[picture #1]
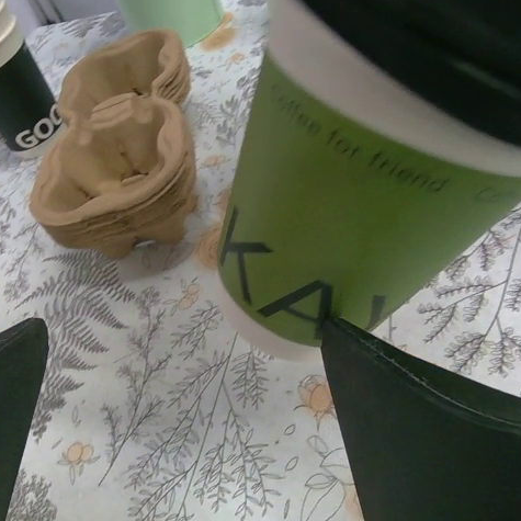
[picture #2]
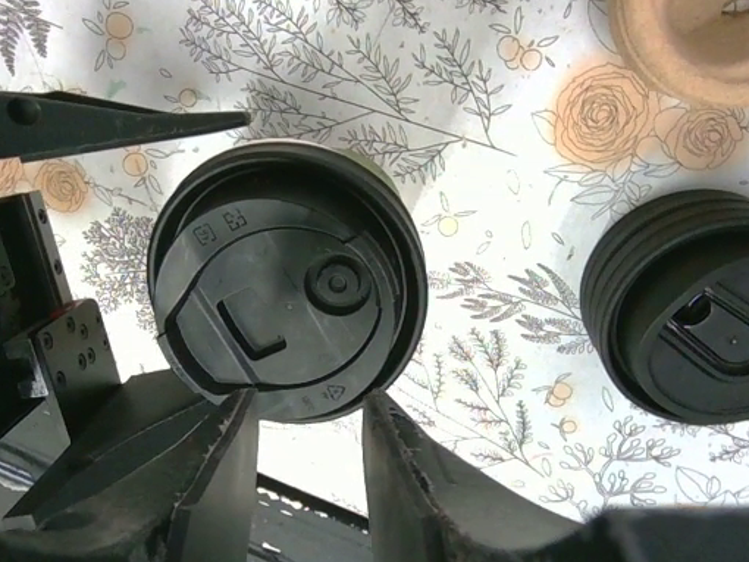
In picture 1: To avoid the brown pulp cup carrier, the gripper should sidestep right.
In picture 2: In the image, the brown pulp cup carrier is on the right.
